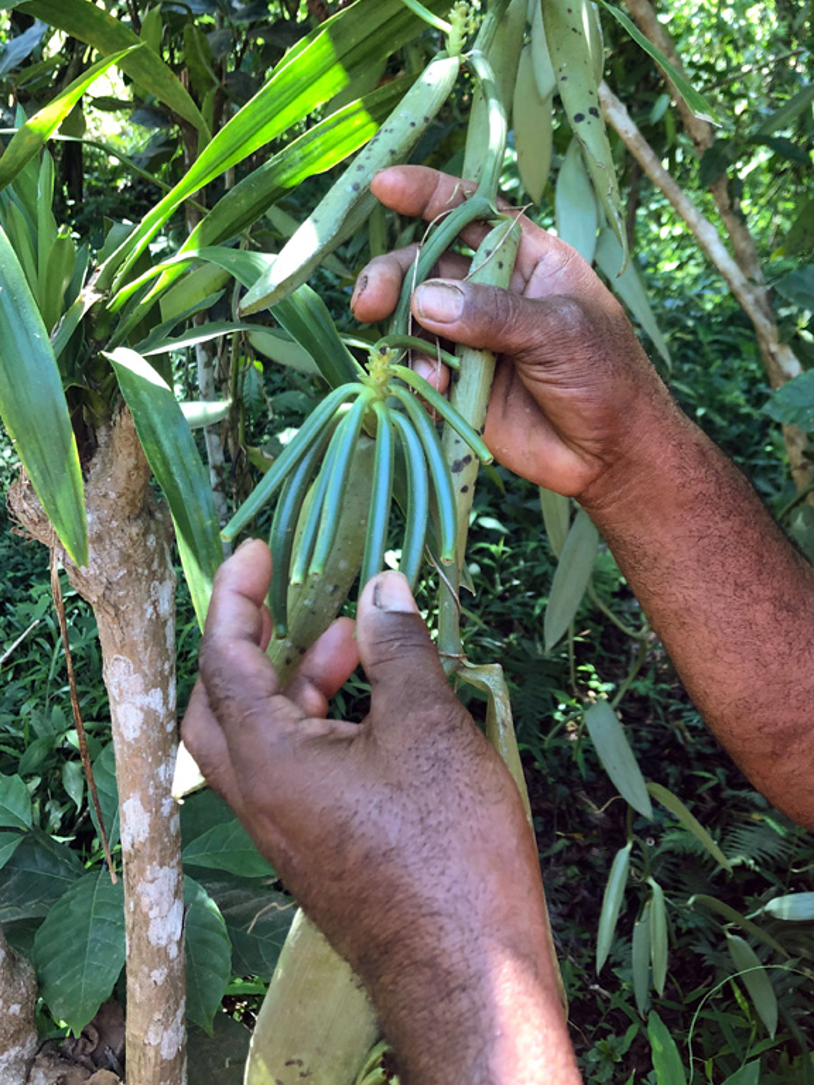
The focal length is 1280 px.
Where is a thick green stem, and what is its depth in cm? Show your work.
Location: (472, 413)
Opposite edges: (447, 667), (498, 222)
Size in pixels = sqrt((498 - 447)**2 + (667 - 222)**2) = 448 px
Physical size ~ 23.6 cm
Depth = focal length * physical size / size in pixels = 1280 * 23.6 / 448 = 67.4 cm
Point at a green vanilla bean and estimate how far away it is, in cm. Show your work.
Location: (290, 530)
Opposite edges: (274, 635), (327, 427)
Size in pixels = sqrt((327 - 274)**2 + (635 - 427)**2) = 215 px
Physical size ~ 9.9 cm
Depth = focal length * physical size / size in pixels = 1280 * 9.9 / 215 = 58.9 cm
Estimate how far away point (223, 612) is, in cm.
59.5
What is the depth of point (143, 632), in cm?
73.2
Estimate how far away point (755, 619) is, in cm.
93.7
